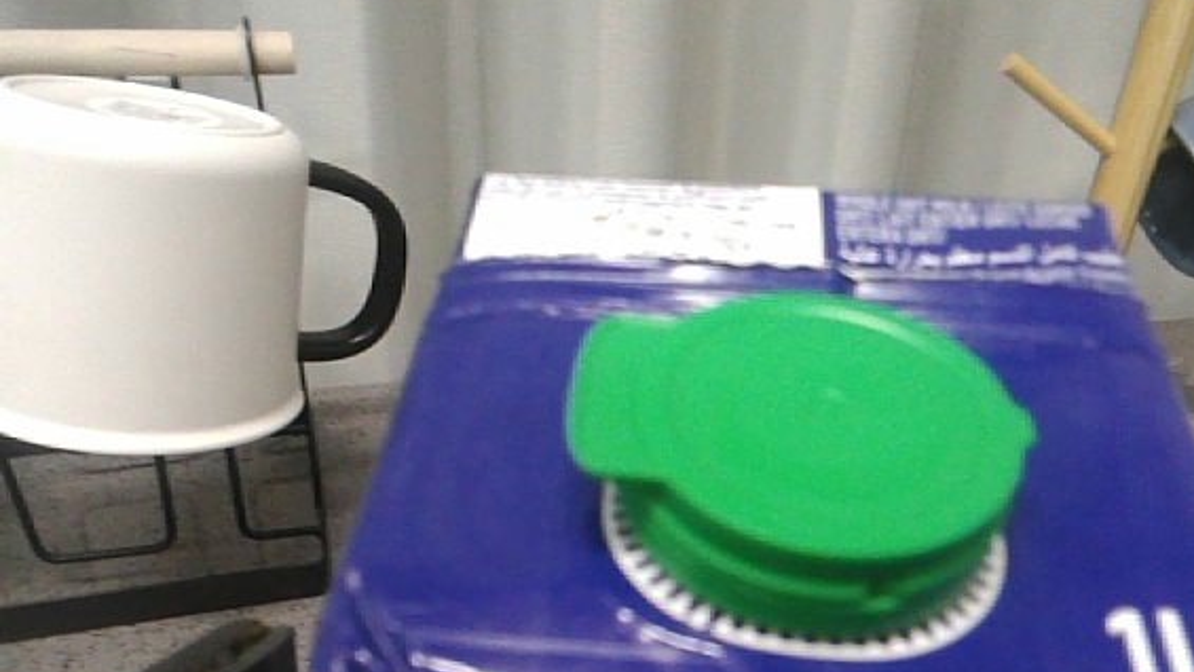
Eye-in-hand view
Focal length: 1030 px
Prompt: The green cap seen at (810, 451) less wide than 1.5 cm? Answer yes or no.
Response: no

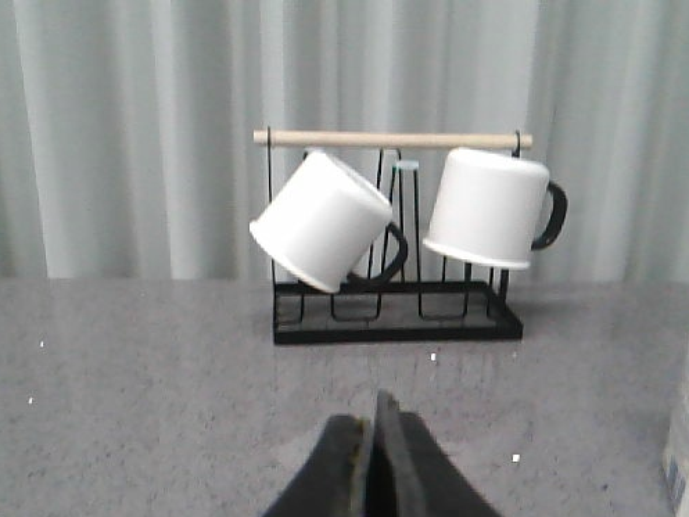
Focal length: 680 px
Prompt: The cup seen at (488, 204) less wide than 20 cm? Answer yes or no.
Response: yes

